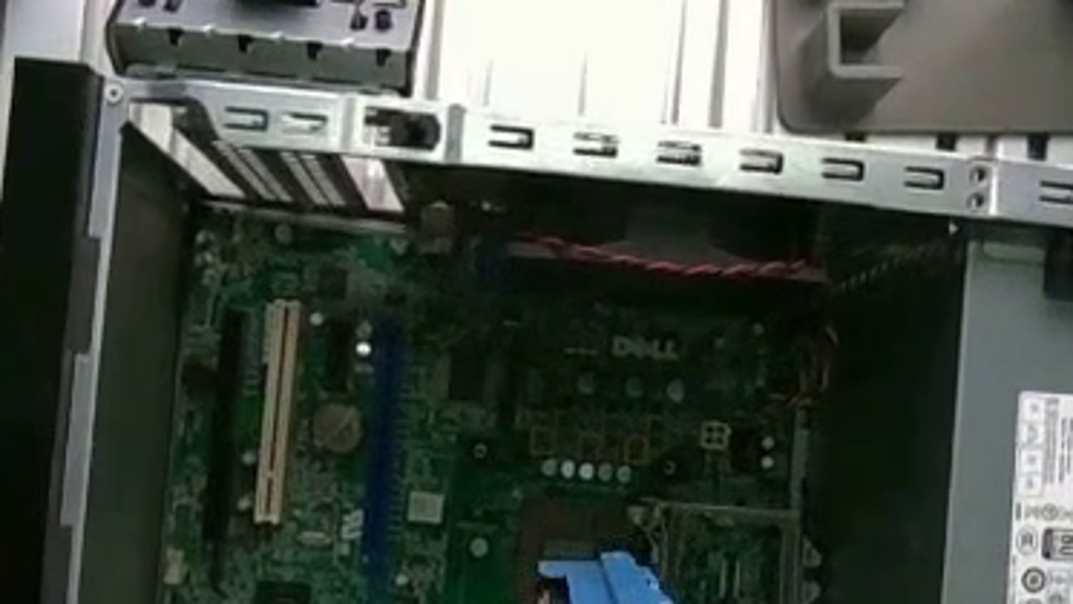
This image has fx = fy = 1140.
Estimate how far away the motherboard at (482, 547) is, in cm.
44.0
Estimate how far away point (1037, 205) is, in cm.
30.4
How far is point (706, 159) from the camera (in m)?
0.299
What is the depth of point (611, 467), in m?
0.452
